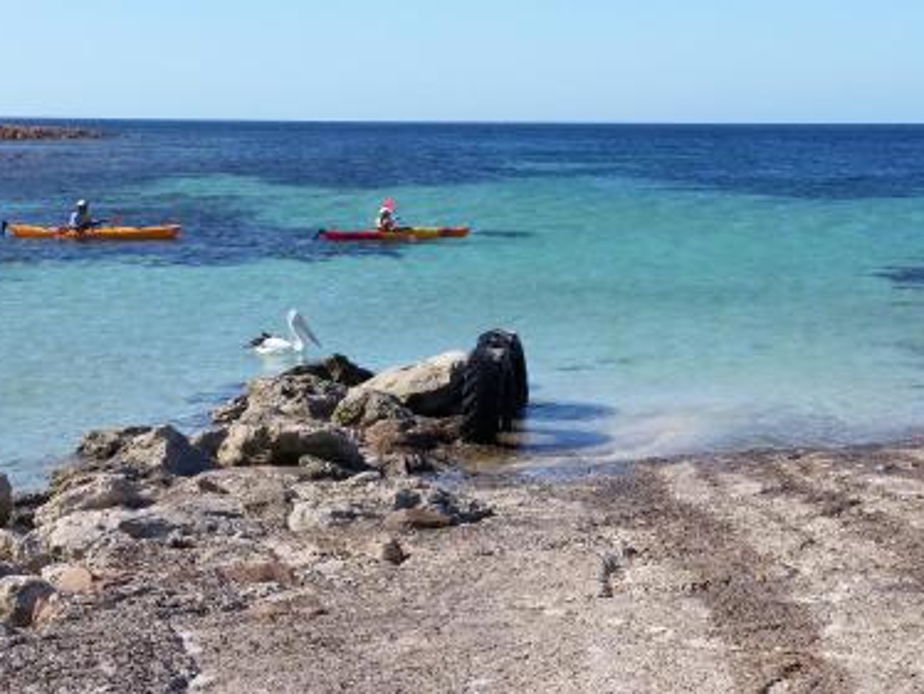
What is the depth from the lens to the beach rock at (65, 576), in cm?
864.8
